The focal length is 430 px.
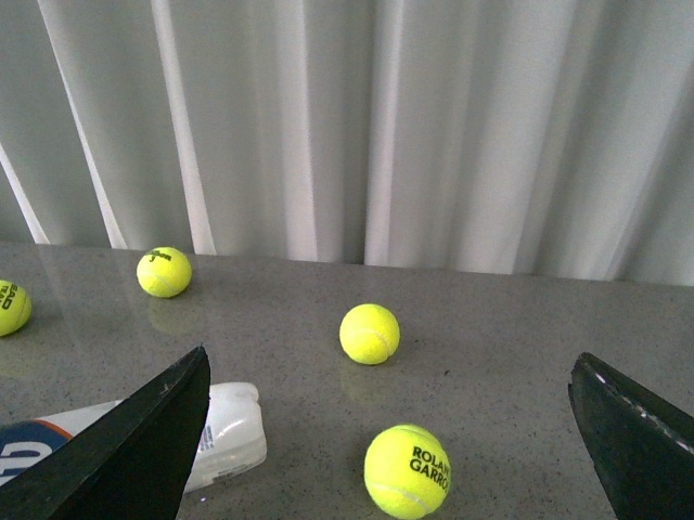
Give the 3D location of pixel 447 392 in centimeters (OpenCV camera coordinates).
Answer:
(10.8, 13.8, 46.5)

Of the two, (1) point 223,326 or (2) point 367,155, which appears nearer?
(1) point 223,326

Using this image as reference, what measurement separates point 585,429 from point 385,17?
537 mm

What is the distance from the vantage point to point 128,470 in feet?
0.23

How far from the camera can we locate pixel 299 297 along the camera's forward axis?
2.037 ft

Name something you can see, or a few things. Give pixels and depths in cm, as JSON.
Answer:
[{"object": "grey table", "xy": [510, 359], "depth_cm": 51.4}, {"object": "tennis can", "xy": [226, 434], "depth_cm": 34.8}]

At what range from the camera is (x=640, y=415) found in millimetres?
78

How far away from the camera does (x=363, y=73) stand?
1.901ft

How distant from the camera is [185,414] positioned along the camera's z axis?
3.39 inches

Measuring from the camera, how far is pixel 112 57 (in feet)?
1.87

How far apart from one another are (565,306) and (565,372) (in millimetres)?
148

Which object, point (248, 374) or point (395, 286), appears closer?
point (248, 374)

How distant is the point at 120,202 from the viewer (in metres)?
0.67

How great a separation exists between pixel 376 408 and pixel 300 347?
12.9cm

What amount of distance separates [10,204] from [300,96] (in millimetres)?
533

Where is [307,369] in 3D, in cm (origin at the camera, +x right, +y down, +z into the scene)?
(-4.5, 11.9, 49.1)

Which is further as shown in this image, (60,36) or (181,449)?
(60,36)

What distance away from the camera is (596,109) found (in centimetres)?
57.7
